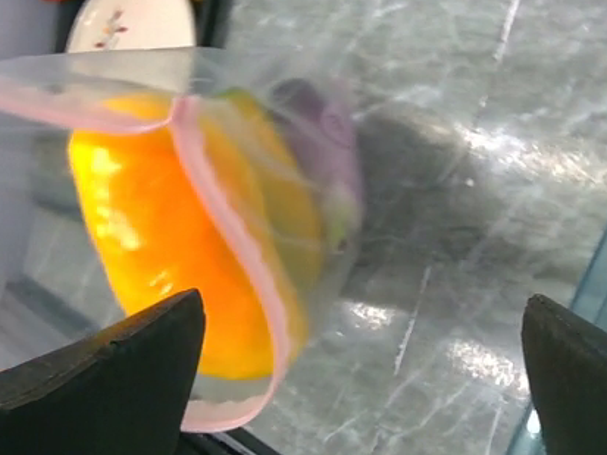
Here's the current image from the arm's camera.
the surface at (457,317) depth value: 38.5 centimetres
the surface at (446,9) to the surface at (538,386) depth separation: 27.9 centimetres
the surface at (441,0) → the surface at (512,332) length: 23.9 centimetres
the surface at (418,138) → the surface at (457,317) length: 13.1 centimetres
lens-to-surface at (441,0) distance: 40.7 centimetres
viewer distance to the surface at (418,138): 41.2 centimetres
